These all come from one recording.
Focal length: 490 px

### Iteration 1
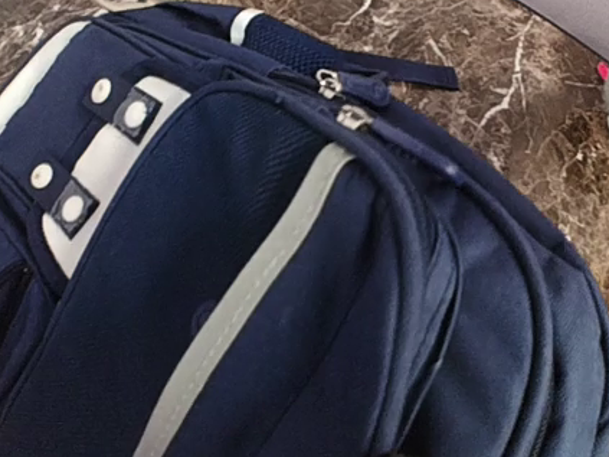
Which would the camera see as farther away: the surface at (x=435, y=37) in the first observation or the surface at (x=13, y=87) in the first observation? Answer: The surface at (x=435, y=37) in the first observation.
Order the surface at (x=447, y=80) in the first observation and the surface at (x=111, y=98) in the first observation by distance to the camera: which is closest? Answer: The surface at (x=111, y=98) in the first observation.

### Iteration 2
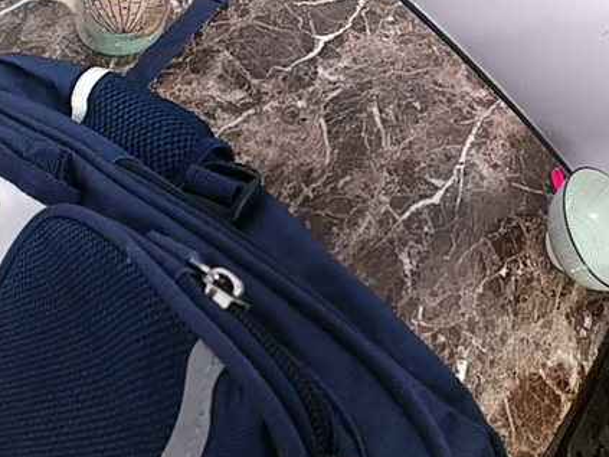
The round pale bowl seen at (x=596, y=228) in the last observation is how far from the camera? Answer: 0.404 meters.

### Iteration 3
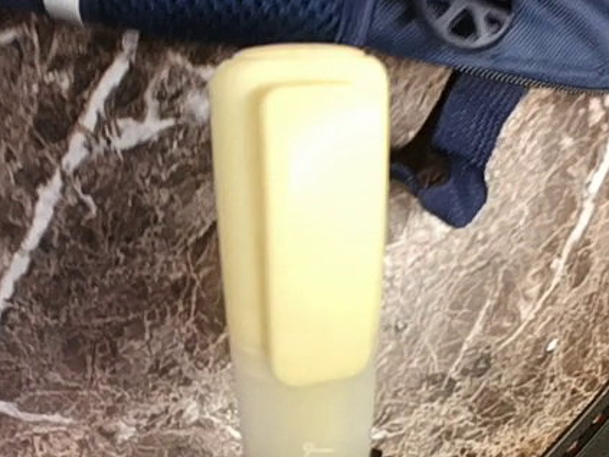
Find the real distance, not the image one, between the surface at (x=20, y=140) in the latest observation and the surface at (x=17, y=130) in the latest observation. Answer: 0.003 meters.
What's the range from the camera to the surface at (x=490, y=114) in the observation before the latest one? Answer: 0.454 meters.
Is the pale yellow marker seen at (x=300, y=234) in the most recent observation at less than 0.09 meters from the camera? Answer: Yes.
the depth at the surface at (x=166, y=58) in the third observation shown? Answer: 0.140 meters.
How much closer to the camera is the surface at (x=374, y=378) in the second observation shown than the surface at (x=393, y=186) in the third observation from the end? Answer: 0.039 meters.
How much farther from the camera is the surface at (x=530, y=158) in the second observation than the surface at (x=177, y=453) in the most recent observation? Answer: 0.295 meters.
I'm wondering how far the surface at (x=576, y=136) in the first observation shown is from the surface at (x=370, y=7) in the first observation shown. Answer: 0.231 meters.
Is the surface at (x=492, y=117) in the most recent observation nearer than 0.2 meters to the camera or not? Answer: Yes.
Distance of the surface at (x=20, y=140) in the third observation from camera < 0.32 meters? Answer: Yes.
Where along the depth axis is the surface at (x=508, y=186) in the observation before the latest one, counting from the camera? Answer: 0.426 meters.
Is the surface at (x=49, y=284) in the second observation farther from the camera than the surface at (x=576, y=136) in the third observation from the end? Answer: No.
